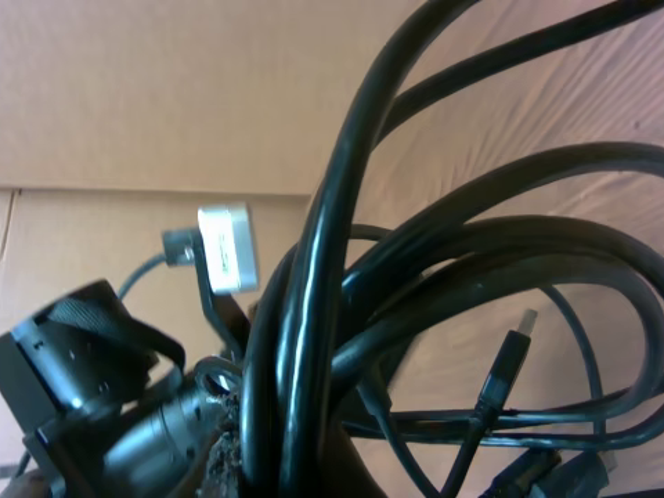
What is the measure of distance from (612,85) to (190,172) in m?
0.74

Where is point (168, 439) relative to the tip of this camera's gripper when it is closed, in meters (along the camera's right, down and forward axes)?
(-0.074, 0.061, 0.124)

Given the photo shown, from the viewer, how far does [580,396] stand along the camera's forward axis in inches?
16.11

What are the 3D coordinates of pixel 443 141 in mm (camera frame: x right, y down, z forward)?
(138, -134, 575)

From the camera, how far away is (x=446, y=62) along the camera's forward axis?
0.56 metres

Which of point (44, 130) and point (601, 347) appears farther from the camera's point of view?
point (44, 130)

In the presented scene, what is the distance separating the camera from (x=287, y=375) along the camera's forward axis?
0.07 metres

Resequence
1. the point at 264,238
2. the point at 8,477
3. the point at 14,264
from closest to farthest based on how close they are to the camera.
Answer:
the point at 8,477
the point at 14,264
the point at 264,238

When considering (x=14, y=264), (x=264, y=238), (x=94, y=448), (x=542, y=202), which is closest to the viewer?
(x=94, y=448)

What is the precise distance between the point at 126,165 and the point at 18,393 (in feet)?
2.40

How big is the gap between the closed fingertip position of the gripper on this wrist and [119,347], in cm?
16.2

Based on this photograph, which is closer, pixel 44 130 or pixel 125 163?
pixel 44 130

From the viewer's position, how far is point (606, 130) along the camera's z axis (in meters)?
0.37

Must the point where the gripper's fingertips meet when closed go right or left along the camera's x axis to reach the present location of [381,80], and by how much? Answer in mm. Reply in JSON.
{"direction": "right", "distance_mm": 17}

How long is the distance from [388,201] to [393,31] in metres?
0.25

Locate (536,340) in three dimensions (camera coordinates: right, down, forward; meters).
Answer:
(0.196, 0.089, 0.450)

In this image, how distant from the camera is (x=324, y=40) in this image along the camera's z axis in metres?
0.66

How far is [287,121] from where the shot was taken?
0.81 m

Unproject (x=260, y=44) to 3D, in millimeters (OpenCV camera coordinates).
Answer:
(-104, -297, 643)

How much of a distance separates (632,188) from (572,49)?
0.13m

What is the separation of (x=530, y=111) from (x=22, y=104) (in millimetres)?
720

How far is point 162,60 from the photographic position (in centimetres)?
63.7

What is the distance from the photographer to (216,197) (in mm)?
1033

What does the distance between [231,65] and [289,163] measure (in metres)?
0.29

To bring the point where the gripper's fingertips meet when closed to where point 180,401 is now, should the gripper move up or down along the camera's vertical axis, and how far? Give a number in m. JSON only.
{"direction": "down", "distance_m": 0.044}

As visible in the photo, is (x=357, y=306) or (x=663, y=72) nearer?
(x=357, y=306)

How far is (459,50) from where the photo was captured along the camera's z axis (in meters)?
0.54
